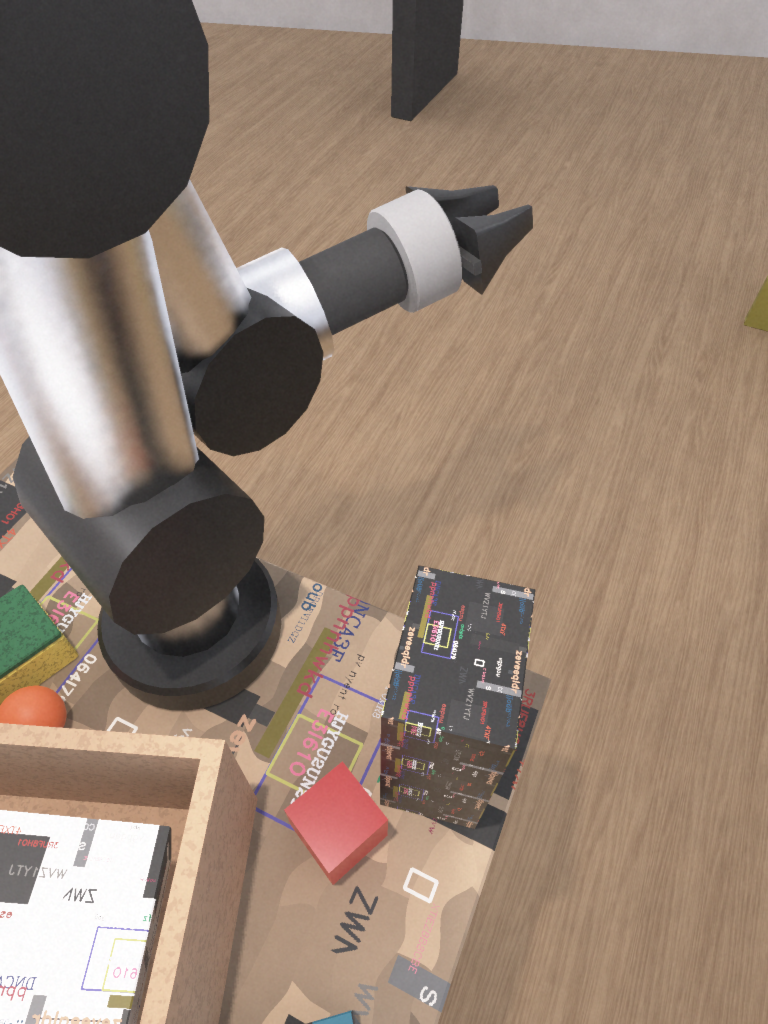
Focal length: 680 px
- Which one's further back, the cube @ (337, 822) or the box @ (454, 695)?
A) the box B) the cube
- B
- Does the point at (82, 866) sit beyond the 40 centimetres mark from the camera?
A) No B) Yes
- A
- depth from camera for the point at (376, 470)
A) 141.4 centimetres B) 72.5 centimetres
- A
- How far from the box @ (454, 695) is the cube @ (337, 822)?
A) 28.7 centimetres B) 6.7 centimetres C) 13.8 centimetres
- C
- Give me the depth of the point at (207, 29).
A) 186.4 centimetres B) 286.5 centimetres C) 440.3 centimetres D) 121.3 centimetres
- B
